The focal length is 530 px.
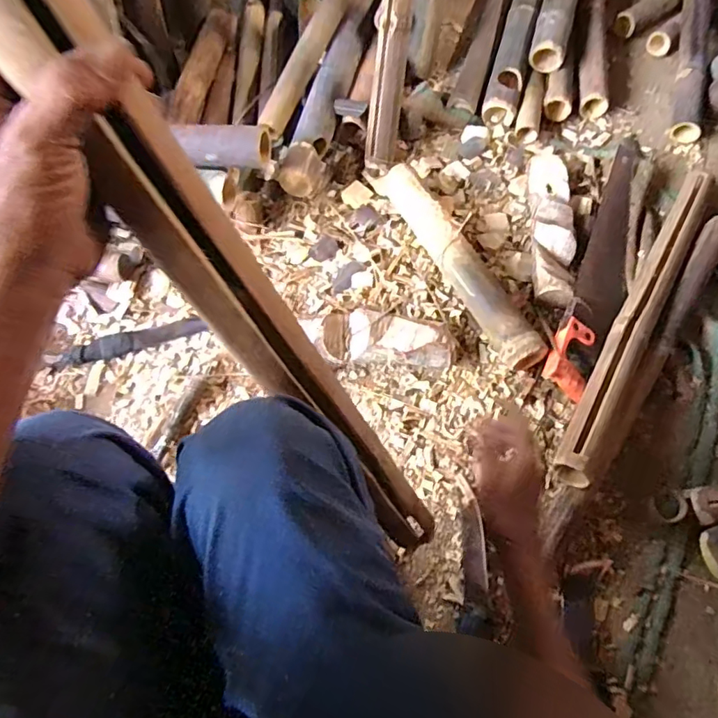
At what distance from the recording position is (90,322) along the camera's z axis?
2.885 ft

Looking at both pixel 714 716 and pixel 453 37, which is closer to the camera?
pixel 714 716

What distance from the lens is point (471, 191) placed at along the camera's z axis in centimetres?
96.2

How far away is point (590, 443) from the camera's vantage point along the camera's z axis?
2.232 feet

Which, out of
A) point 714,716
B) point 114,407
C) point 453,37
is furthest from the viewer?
point 453,37

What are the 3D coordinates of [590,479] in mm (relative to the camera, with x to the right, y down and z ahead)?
(304, 157, 686)

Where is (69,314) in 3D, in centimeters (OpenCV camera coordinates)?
(-46.7, -7.4, 88.0)

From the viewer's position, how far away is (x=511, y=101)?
1012 millimetres

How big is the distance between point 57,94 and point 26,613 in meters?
0.288

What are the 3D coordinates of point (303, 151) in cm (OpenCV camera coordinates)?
(-9.5, -35.9, 90.7)

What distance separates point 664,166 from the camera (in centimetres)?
98.3

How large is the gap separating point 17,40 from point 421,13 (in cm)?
95.8

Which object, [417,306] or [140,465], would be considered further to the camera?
[417,306]

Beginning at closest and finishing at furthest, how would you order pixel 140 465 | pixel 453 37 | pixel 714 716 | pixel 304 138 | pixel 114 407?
1. pixel 140 465
2. pixel 714 716
3. pixel 114 407
4. pixel 304 138
5. pixel 453 37

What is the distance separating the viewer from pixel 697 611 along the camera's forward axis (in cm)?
67.1

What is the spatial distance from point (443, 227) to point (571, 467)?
0.424m

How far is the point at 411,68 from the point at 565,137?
345 millimetres

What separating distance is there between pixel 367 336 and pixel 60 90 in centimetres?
57.0

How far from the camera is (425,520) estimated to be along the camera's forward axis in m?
0.575

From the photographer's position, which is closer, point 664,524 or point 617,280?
point 664,524

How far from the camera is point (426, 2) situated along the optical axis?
98.9 centimetres

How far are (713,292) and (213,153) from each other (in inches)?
33.47

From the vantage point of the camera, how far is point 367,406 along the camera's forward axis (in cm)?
80.6
